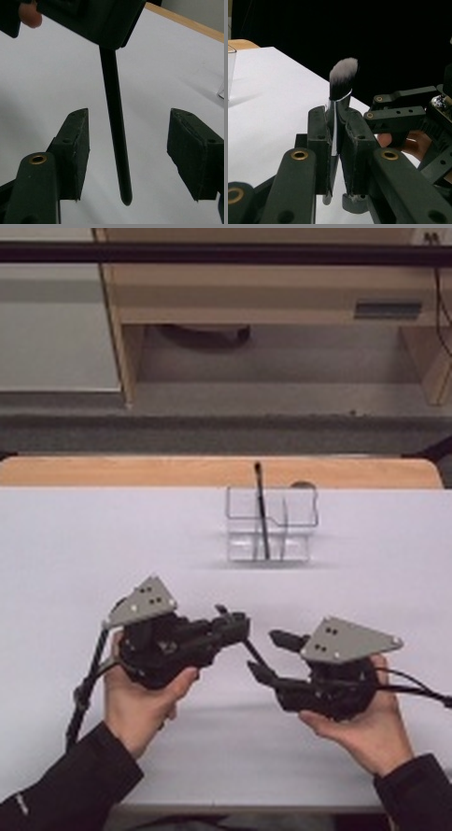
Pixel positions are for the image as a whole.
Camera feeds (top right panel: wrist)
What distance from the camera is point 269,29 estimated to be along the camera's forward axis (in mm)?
1175

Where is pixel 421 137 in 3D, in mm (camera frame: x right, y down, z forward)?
(80, 25, 213)

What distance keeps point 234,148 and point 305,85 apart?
0.25m

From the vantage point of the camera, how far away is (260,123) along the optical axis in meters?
0.29

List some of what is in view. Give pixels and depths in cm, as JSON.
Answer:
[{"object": "makeup brush", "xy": [342, 81], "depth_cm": 8.6}]

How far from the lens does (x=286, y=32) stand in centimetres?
110.8

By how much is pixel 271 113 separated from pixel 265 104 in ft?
0.08

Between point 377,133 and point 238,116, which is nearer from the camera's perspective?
point 377,133

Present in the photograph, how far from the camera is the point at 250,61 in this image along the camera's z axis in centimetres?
44.1

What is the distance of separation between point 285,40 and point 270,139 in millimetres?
982

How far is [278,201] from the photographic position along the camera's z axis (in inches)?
2.00

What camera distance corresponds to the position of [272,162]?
249 mm

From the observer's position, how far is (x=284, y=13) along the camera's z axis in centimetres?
108.5

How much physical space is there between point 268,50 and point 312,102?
0.771 feet

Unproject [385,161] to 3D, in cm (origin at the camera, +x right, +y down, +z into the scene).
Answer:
(1.5, 1.7, 7.0)

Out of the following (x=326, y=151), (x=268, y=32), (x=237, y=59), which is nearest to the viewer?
(x=326, y=151)

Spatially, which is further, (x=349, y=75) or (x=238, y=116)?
(x=238, y=116)

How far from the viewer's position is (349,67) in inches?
3.44
